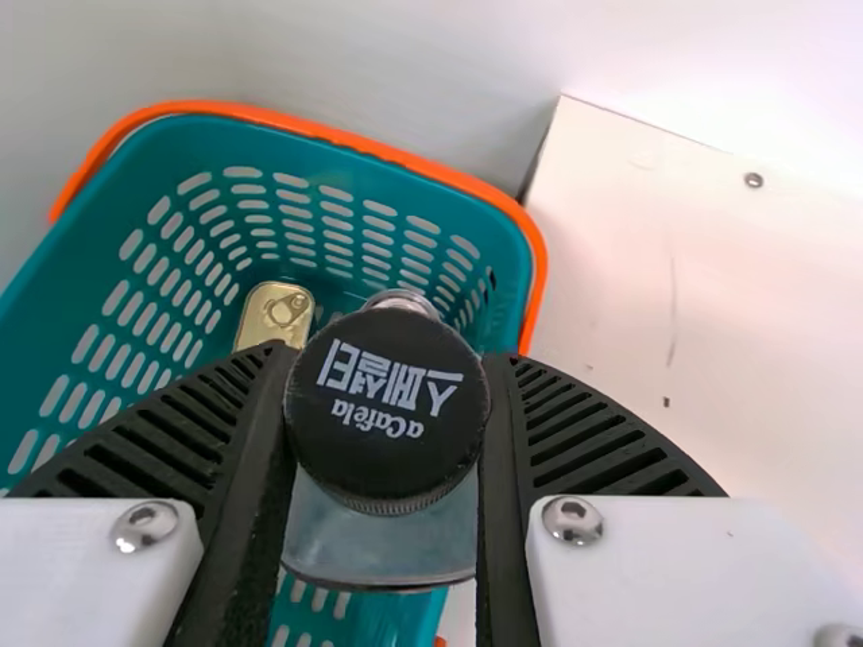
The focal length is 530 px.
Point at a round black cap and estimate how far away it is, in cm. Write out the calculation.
Pixel: (387, 403)
Edge pixels: (358, 509), (411, 312)
Size in the image = √((411 − 358)² + (509 − 312)²) = 204 px
Physical size ≈ 4.0 cm
Depth = focal length × physical size / size in the image = 530 × 4.0 / 204 = 10.4 cm
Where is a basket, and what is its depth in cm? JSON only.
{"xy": [202, 201], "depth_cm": 38.3}
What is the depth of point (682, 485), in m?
0.080
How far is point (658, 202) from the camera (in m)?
0.405
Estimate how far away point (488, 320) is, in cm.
34.1
